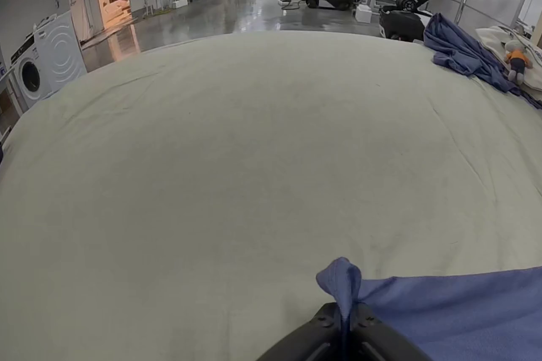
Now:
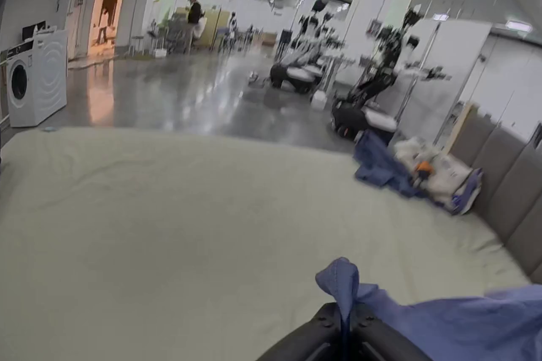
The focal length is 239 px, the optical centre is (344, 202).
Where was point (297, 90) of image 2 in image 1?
[336, 8]
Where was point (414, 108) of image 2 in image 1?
[473, 14]
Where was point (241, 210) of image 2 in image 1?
[273, 98]
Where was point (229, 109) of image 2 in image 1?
[264, 34]
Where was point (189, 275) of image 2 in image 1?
[173, 209]
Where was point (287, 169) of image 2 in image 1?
[340, 51]
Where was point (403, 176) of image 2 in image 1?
[494, 65]
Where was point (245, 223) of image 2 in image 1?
[278, 113]
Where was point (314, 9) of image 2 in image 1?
out of view
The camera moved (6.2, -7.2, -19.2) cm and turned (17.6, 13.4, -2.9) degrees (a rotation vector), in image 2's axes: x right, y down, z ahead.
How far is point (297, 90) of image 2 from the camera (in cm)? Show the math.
Same point in image 1: (336, 8)
Lens distortion: too large to triangulate
Depth ≈ 347.1 cm
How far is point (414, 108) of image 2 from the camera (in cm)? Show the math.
Same point in image 1: (473, 14)
Lens distortion: too large to triangulate
Depth ≈ 298.1 cm
